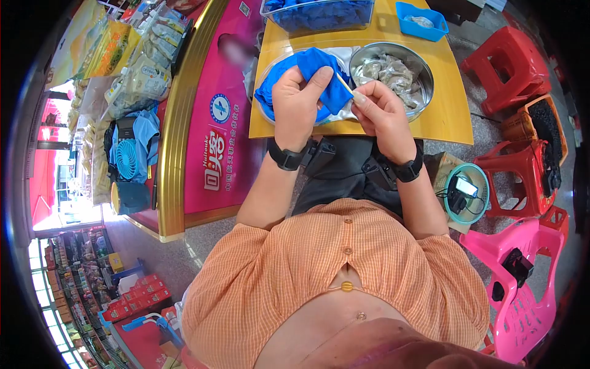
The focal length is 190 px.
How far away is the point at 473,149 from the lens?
64.6 cm

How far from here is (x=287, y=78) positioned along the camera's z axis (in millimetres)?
219

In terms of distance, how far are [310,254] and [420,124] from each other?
378 millimetres

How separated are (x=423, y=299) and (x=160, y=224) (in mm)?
471

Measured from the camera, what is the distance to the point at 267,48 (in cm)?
46.4

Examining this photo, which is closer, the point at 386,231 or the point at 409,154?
the point at 409,154

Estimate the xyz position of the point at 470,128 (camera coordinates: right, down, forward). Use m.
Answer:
(0.427, -0.154, 0.304)

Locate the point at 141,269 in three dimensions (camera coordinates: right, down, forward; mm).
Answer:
(-1693, 854, 1353)

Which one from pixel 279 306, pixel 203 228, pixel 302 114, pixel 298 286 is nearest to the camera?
pixel 279 306

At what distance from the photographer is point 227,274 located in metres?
0.220

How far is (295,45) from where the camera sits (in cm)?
45.0

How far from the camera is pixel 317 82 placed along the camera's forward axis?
0.214 m

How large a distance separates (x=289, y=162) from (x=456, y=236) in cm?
98.5

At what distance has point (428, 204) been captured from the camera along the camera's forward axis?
273 mm

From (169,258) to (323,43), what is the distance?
1.764 m

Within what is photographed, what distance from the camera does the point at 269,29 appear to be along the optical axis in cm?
44.9

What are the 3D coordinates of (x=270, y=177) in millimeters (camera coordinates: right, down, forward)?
(-47, -20, 305)

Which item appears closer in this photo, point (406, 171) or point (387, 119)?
point (387, 119)

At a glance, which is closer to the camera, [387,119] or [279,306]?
[279,306]

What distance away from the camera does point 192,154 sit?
1.326 feet

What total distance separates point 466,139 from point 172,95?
27.07 inches

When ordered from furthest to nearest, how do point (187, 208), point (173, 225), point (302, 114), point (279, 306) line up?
point (187, 208)
point (173, 225)
point (302, 114)
point (279, 306)

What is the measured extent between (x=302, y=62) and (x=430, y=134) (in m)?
0.336
